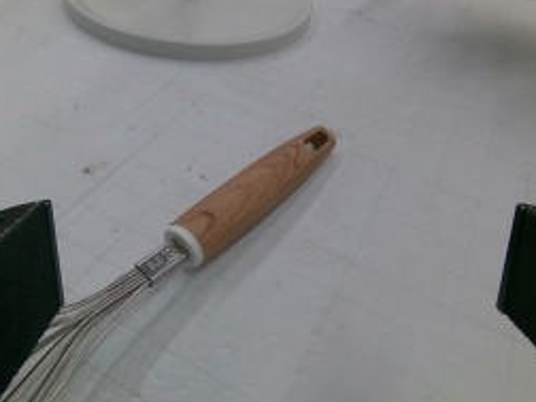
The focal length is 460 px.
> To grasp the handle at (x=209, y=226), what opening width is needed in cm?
About 2.4 cm.
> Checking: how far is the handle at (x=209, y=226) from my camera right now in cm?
About 19.3 cm.
